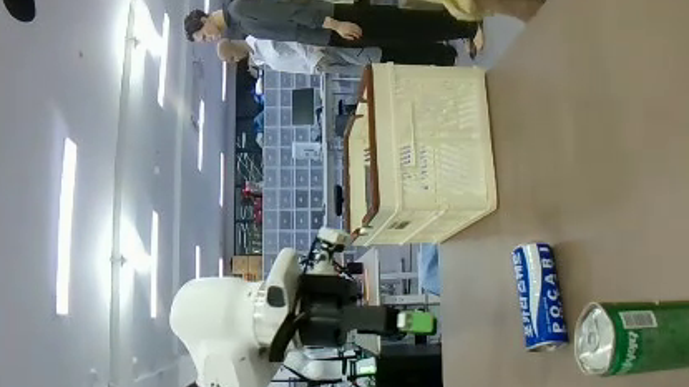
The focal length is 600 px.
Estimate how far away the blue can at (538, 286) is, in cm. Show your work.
Real size ~ 12.9 cm
Edges: (532, 243), (548, 350)
Apparent size = sqrt((548 - 532)**2 + (350 - 243)**2) = 108 px
Distance = focal length * real size / apparent size = 600 * 12.9 / 108 = 71.7 cm
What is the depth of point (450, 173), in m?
0.899
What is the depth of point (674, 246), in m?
0.459
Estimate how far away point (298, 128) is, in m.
4.940
